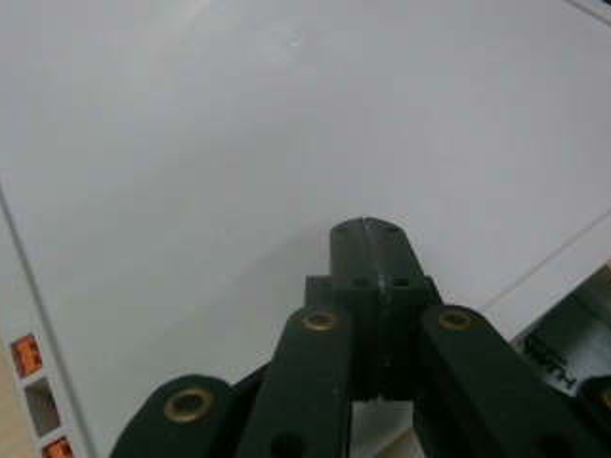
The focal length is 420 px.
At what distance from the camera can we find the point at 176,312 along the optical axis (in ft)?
0.367

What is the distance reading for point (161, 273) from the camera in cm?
11.8

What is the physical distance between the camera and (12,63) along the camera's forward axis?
162 millimetres

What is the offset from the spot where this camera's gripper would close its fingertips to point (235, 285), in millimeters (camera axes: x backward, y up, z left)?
(-2, -8, 34)

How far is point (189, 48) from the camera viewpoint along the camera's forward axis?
0.168m

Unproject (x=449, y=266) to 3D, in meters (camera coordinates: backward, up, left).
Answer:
(-0.114, -0.010, -0.040)

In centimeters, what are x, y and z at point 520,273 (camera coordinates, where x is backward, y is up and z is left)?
(-11.1, -1.2, -5.9)

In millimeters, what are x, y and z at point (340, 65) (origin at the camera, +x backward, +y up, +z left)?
(-160, 63, -14)

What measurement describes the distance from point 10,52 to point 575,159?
0.690 feet

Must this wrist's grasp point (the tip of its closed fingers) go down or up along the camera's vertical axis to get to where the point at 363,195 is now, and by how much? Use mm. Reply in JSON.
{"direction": "up", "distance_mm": 18}

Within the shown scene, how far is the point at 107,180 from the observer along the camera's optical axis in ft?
0.440

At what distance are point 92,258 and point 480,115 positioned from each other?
13.3 centimetres

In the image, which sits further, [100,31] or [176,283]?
[100,31]

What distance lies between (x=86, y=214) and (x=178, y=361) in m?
0.055

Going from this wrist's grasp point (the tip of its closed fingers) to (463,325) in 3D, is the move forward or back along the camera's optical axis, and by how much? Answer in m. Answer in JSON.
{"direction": "back", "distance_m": 0.047}

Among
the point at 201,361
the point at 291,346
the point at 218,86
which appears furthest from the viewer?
the point at 218,86

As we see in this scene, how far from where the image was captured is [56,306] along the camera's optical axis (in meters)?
0.112

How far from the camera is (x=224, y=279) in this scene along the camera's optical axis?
0.382ft

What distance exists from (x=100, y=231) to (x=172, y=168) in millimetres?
29

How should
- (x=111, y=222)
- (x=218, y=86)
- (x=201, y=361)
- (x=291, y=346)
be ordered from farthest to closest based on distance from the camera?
(x=218, y=86)
(x=111, y=222)
(x=201, y=361)
(x=291, y=346)

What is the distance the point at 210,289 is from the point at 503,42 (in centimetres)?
14.7

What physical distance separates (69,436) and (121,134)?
0.307 feet

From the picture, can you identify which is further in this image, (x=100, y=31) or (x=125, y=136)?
(x=100, y=31)

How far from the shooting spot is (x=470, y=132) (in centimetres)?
13.9

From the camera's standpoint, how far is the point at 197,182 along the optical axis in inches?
5.26

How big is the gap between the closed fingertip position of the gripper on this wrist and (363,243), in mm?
24
